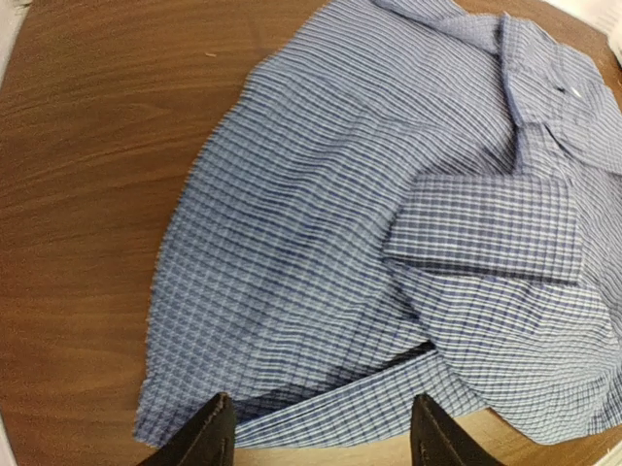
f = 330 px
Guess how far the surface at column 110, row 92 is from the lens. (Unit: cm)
~21.5 cm
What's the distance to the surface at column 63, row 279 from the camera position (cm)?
~19.4 cm
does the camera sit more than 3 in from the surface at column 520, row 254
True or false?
True
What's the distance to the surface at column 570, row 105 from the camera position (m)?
~0.294 m
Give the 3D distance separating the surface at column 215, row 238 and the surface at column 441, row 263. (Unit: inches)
~6.3 in
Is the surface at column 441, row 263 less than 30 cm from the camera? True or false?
True
